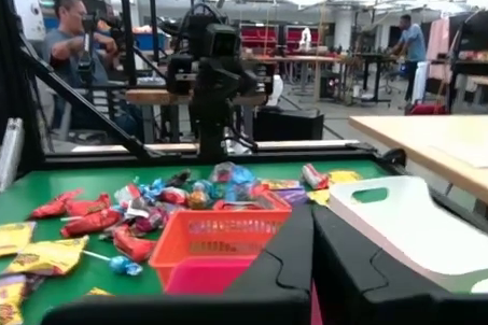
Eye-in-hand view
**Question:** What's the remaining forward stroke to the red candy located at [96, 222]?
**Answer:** Something like 31.7 centimeters.

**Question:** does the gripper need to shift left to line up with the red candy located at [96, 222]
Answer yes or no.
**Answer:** Yes.

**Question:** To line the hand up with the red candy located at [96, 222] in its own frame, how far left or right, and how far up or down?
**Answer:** Move 24.9 centimeters to the left and 17.6 centimeters down.

